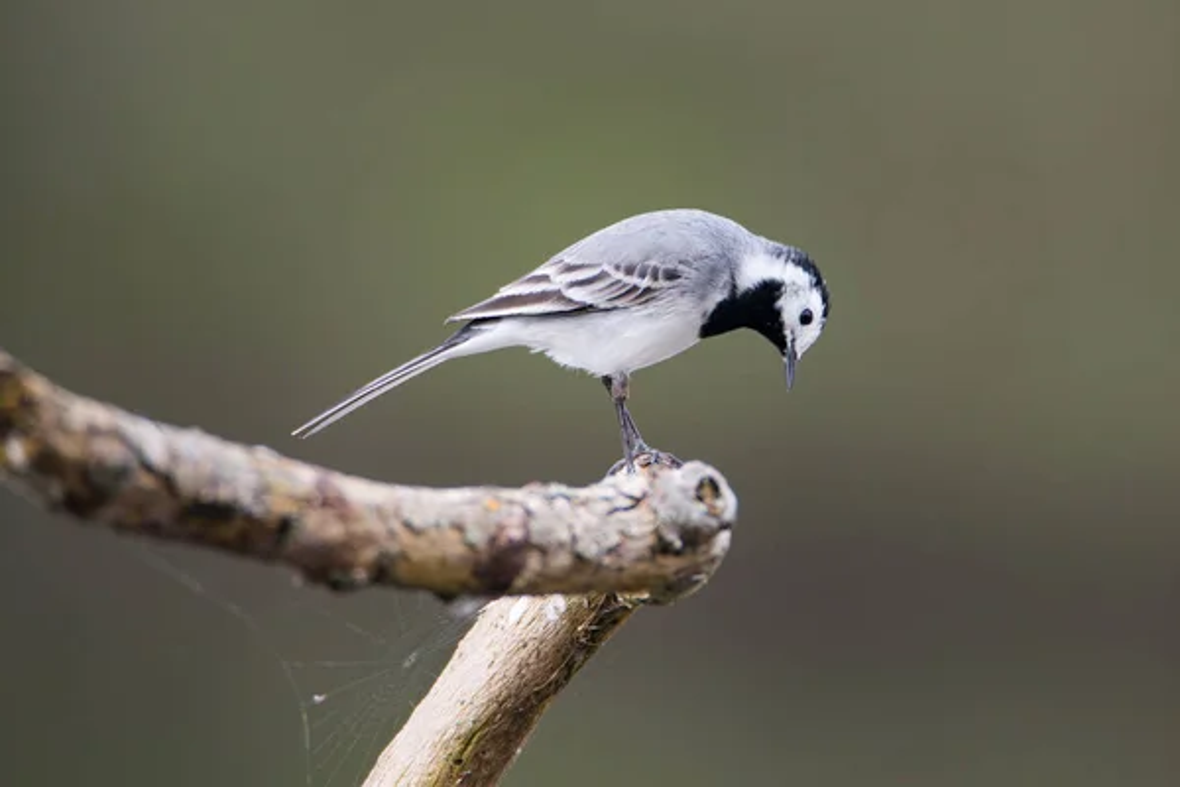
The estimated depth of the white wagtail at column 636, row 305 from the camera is 67.7 cm.
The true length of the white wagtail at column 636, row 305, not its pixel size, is 16.5 cm.
